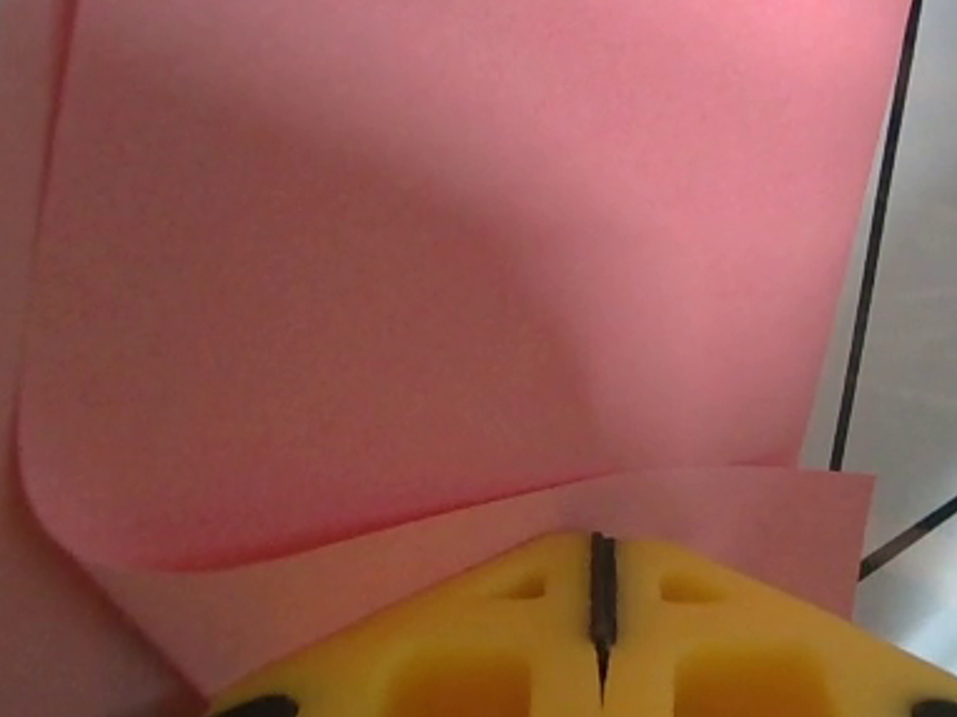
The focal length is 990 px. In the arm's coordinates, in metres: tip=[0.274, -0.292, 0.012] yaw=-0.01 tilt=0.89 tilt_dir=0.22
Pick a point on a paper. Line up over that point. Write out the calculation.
Paper: at (494, 71)
Going straight down, the gripper lands at: (567, 568)
Error right in the picture ≈ -0.008 m
Error up in the picture ≈ 0.049 m
Picture right, in the arm's axes = (cos(yaw), sin(yaw)) = (cos(-0.01), sin(-0.01)) = (1.000, -0.010)
Picture up, in the arm's axes = (-sin(yaw), cos(yaw)) = (0.010, 1.000)
Move = error right · picture right + error up · picture up = -0.008 · (1.000, -0.010) + 0.049 · (0.010, 1.000) = (-0.008, 0.049) m
Goal = tip + move = (0.274, -0.292) + (-0.008, 0.049) = (0.266, -0.243) m
Length of the move = √((-0.008)² + 0.049²) = 0.050 m
Lined up already (within 0.02 m)? 0.050 ≥ 0.02, so no
